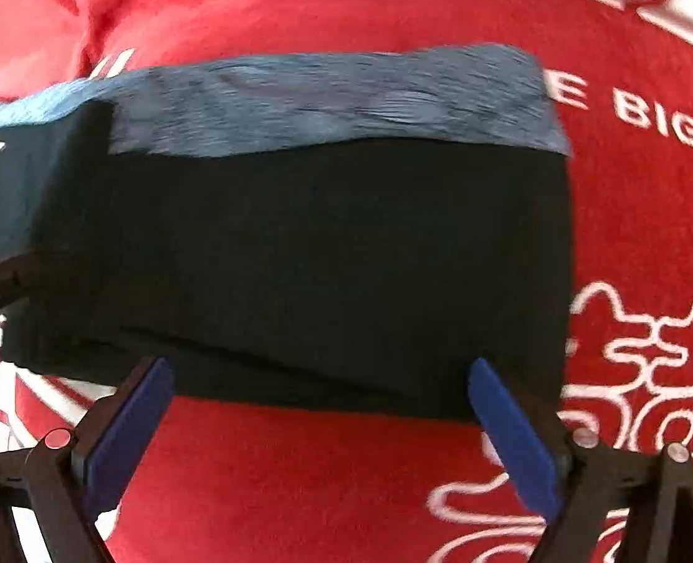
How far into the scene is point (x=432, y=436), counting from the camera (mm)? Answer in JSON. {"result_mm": 162}
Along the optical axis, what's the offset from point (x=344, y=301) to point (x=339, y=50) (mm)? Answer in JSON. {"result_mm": 63}
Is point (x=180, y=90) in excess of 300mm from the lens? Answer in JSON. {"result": false}
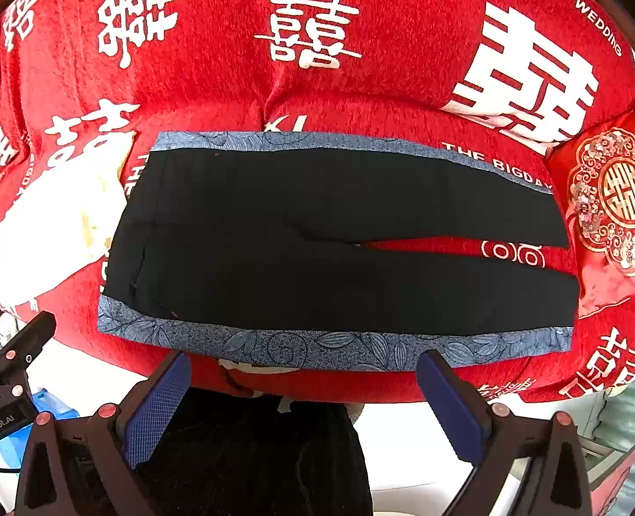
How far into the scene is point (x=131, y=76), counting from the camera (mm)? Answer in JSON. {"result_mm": 344}
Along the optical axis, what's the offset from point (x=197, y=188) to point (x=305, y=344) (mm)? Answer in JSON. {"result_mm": -50}
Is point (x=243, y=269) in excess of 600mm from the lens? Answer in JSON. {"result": false}
